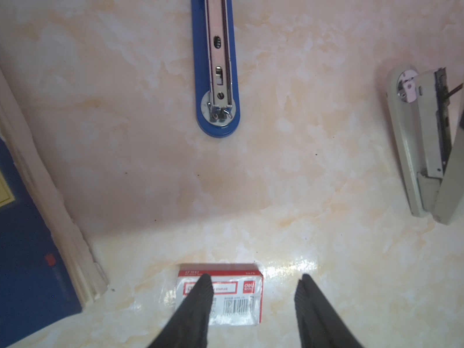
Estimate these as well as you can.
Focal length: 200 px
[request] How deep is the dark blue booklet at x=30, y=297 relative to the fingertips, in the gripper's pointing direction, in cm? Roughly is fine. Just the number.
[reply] 2
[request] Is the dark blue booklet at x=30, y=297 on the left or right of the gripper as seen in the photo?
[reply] left
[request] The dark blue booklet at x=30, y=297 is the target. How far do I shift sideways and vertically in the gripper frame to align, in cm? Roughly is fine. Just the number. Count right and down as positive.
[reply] -14, 4
